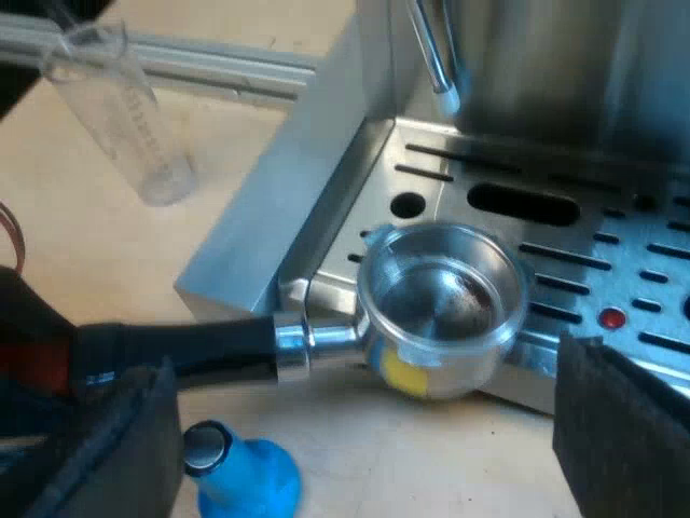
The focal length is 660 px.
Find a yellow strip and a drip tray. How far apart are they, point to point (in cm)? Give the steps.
Yellow strip: at (408, 378), depth ≈ 23.1 cm
Drip tray: at (599, 229), depth ≈ 31.7 cm
Offset in the image plane ≈ 11.4 cm
Depth offset = 31.7 - 23.1 = 8.6 cm
Distance = √(offset in the image plane² + depth offset²) = √(11.4² + 8.6²) = 14.3 cm
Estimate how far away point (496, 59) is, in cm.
32.4
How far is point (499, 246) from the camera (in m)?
0.249
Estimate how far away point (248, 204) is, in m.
0.375
